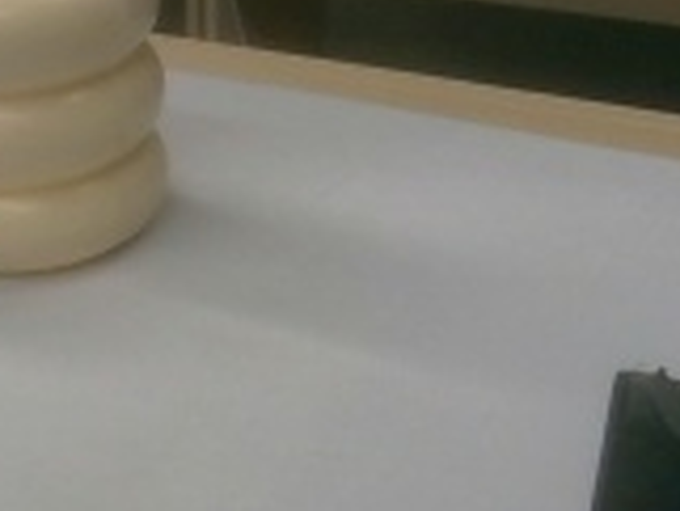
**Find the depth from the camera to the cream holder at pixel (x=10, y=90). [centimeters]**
27.3

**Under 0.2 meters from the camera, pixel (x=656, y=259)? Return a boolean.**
False

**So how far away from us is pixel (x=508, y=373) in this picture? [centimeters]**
28.5

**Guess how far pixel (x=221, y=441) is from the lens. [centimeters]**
25.0

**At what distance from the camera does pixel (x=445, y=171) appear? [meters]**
0.394

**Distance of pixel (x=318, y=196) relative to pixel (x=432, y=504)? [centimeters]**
16.2

